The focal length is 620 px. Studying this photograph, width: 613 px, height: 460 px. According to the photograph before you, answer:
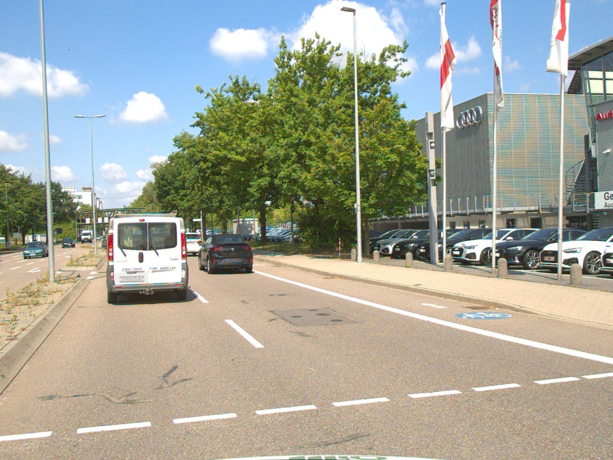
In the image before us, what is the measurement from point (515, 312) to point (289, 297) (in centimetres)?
588

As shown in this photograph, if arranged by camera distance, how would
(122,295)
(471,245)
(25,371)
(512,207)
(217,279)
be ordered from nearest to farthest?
(25,371) < (122,295) < (217,279) < (471,245) < (512,207)

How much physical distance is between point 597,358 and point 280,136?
3058 centimetres

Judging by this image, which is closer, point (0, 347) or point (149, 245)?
point (0, 347)

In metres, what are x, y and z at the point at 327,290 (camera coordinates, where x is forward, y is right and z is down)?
(16.83, 0.58, 1.56)

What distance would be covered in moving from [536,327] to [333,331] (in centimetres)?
313

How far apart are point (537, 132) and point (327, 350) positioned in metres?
49.4

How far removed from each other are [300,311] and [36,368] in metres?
6.15

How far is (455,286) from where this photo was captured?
15.5m

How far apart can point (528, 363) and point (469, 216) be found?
49520 millimetres

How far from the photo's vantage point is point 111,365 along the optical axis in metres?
7.47

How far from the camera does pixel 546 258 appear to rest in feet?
62.9

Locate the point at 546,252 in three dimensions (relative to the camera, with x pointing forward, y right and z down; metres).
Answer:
(19.32, 7.50, 0.66)

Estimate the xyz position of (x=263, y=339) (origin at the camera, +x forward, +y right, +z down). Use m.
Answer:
(9.06, -0.64, 1.53)

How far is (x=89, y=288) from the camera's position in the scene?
754 inches

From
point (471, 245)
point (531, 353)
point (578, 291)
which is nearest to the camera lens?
point (531, 353)

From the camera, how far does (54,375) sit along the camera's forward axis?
696 centimetres

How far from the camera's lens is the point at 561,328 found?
366 inches

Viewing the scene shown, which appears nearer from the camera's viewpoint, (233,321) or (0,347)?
(0,347)

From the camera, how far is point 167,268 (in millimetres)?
13911

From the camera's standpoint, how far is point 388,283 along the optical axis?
17.6 metres

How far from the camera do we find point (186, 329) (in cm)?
1021

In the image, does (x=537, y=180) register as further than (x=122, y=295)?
Yes
